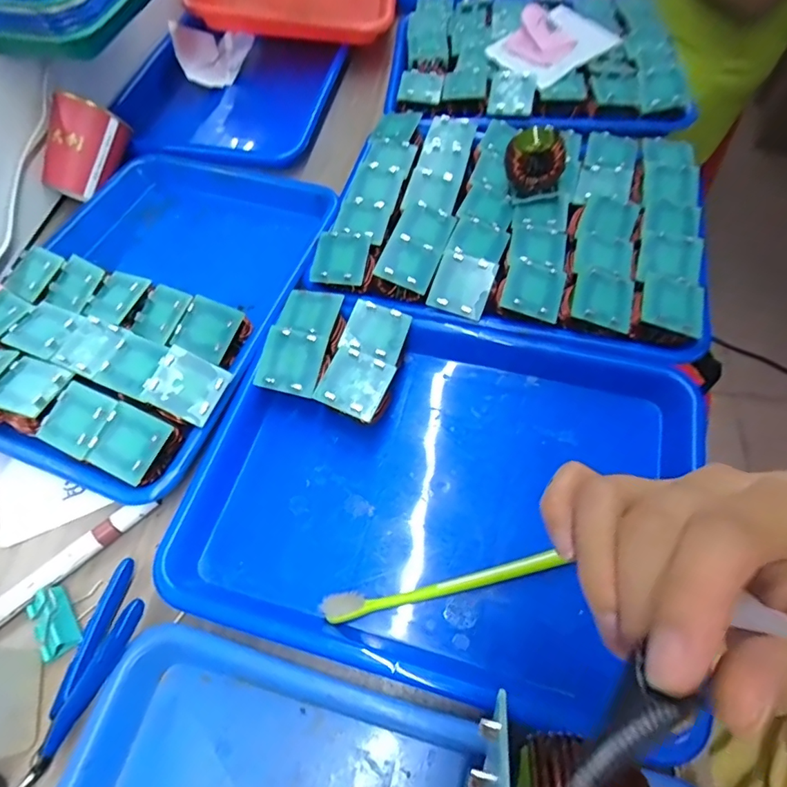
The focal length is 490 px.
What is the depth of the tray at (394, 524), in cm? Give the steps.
Edge pixels: (168, 524), (621, 672)
True size ≈ 32.9 cm
Apparent size = sqrt((621 - 168)^2 + (672 - 524)^2) = 477 px
Depth = focal length * true size / apparent size = 490 * 32.9 / 477 = 33.8 cm
